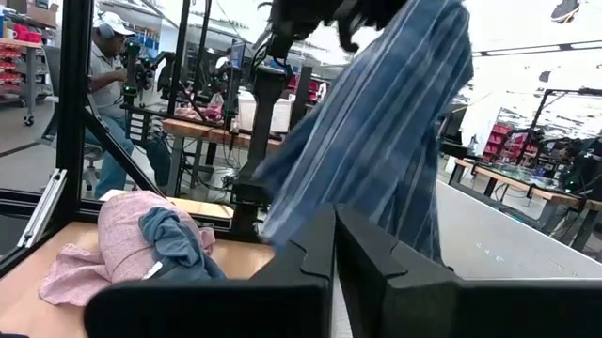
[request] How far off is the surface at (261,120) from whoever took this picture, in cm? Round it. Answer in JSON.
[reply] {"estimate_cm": 69}
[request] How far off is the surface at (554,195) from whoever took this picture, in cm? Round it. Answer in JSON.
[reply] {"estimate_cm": 286}
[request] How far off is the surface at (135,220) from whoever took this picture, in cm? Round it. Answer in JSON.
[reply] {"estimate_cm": 52}
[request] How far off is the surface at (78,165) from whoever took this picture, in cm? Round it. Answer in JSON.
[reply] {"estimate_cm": 62}
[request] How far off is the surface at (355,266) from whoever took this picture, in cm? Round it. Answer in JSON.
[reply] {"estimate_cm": 8}
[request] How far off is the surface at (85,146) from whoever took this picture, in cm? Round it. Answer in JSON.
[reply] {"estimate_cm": 66}
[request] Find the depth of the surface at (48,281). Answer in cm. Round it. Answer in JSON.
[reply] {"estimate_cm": 45}
